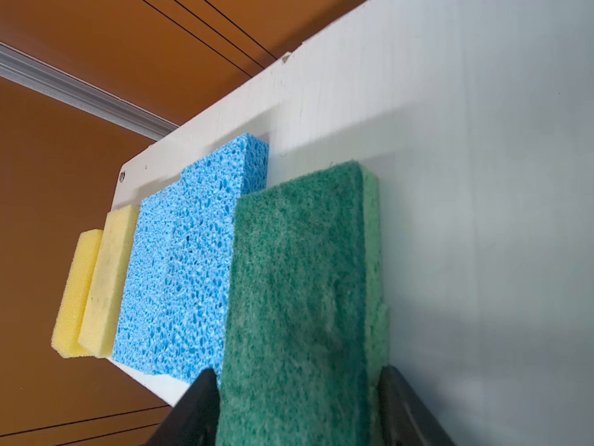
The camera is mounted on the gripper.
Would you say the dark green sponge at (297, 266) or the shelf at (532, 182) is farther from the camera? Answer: It would be the dark green sponge.
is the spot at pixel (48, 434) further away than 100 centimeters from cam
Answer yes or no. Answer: no
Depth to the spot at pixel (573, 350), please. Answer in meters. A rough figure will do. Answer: Around 0.07 meters.
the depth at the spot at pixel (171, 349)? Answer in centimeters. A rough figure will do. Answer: About 17 centimeters.
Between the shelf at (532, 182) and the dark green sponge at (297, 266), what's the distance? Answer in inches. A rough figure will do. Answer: I get 3 inches.
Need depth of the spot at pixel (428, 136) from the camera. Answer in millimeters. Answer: The depth is 106 millimeters.
